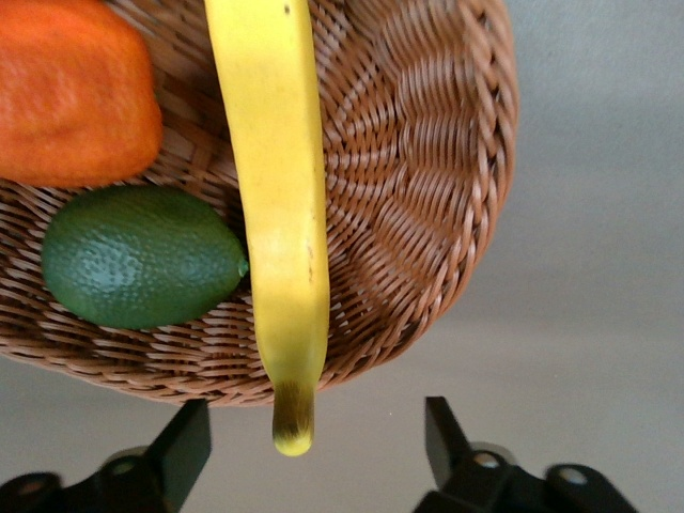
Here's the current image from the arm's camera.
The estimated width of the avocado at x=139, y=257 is 8.1 cm.
